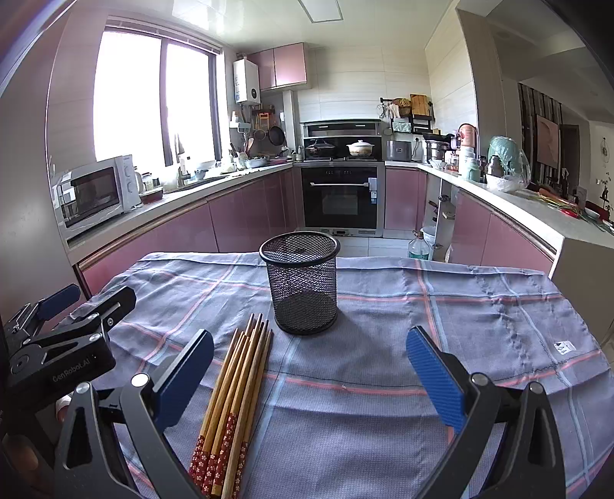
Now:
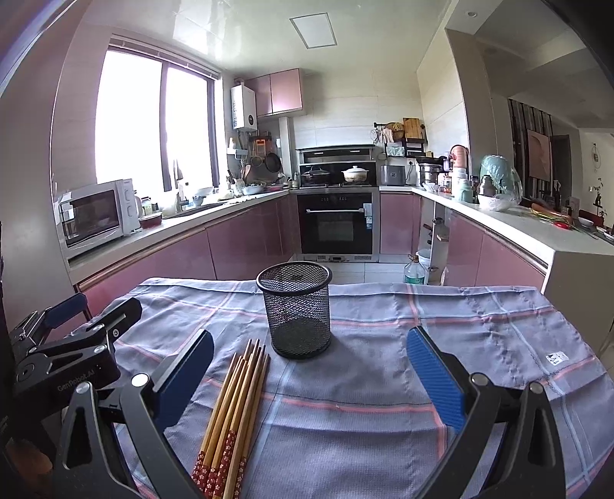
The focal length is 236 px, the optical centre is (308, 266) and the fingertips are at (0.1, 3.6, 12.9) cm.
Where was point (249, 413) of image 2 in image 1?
[251, 394]
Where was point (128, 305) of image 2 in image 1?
[122, 295]
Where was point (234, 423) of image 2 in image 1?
[235, 405]
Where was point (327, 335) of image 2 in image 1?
[334, 310]
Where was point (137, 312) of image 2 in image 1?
[132, 300]
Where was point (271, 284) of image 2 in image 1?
[276, 255]
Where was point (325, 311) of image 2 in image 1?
[332, 284]
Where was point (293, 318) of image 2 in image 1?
[298, 292]
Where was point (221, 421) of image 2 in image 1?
[221, 402]
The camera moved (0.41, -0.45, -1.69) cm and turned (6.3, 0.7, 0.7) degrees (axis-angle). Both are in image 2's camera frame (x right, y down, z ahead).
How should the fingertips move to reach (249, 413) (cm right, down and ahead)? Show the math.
Match in image 1: (251, 394)
Lens distortion: too large to triangulate
Depth by eye ≈ 20.0 cm
Right of the camera ≈ -6.0 cm
Down from the camera ≈ 15.0 cm
Offset = (right, down, depth) - fingertips = (-6.0, 15.0, 20.0) - (0.1, 3.6, 12.9) = (-6.1, 11.4, 7.1) cm
Would the fingertips close on that exact spot? no
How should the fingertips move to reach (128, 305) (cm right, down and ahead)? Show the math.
Match in image 1: (122, 295)
Lens distortion: too large to triangulate
Depth by eye ≈ 13.3 cm
Right of the camera ≈ -13.1 cm
Down from the camera ≈ 2.9 cm
Offset = (right, down, depth) - fingertips = (-13.1, 2.9, 13.3) - (0.1, 3.6, 12.9) = (-13.2, -0.7, 0.4) cm
Would the fingertips close on that exact spot? no
